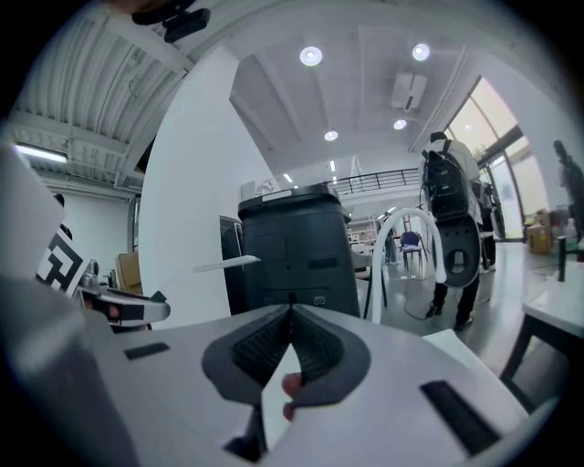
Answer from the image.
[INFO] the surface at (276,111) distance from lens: 370.8 cm
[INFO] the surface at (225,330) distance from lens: 6.1 cm
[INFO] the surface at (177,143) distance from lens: 32.1 cm
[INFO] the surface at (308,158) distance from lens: 545.0 cm
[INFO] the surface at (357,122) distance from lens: 396.3 cm
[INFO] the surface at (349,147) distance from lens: 485.7 cm
